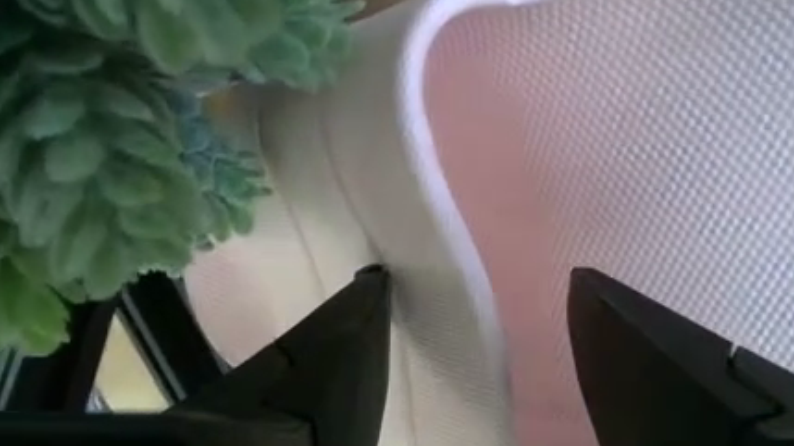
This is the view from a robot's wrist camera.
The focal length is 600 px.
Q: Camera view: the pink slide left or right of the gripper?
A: To bring the tool in line with the pink slide, nudge it right.
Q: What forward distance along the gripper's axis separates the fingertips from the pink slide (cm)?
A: The fingertips would draw even with the pink slide after a forward move of 1.4 centimeters.
